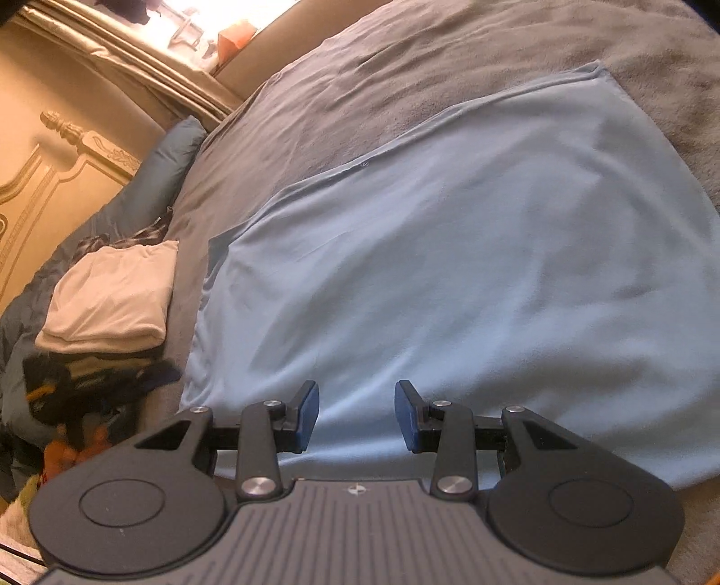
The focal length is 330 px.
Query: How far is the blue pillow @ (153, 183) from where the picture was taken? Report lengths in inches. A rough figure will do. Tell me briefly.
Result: 33 inches or so.
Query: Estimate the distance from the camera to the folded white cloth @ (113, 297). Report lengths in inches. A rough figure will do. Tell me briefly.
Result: 18 inches.
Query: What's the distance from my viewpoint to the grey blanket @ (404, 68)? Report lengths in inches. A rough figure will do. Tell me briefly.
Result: Looks like 14 inches.
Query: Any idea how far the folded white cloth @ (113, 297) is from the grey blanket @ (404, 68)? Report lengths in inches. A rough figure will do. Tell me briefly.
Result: About 22 inches.
